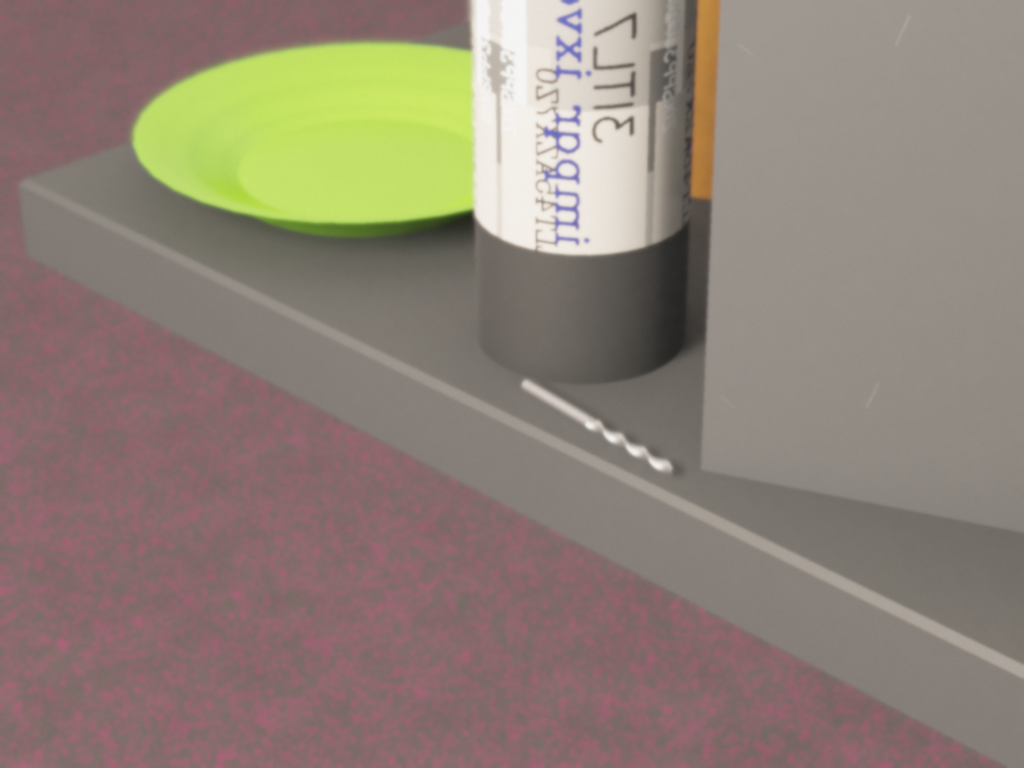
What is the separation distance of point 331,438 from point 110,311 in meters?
0.403

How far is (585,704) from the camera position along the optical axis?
2.074m

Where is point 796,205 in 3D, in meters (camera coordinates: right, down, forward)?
(0.068, -0.043, 0.563)

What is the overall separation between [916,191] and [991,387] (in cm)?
5.3

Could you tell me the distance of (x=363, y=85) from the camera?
81.1 centimetres

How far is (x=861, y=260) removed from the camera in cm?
56.4

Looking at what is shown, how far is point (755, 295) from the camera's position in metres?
0.579

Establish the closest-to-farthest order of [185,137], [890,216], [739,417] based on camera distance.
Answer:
[890,216] → [739,417] → [185,137]

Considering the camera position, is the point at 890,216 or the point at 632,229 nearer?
the point at 890,216

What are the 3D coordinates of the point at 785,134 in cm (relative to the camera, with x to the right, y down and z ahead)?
(6.5, -5.9, 55.6)

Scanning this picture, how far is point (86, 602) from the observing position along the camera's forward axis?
2215 millimetres

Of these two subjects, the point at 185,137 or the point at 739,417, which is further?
the point at 185,137

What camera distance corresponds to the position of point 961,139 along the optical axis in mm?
540

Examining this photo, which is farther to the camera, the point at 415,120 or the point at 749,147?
the point at 415,120

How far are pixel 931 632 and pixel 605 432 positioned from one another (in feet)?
0.368

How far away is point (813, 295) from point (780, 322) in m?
0.012

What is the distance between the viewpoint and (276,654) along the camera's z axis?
214.1 centimetres

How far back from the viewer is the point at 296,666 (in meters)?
2.125

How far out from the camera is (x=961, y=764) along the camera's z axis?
6.558ft

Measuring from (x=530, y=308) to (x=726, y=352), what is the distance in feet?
0.237

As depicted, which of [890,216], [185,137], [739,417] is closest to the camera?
[890,216]

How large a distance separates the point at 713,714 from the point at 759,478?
4.875ft

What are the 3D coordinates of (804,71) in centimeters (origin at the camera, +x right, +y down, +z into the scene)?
(6.8, -7.3, 54.7)
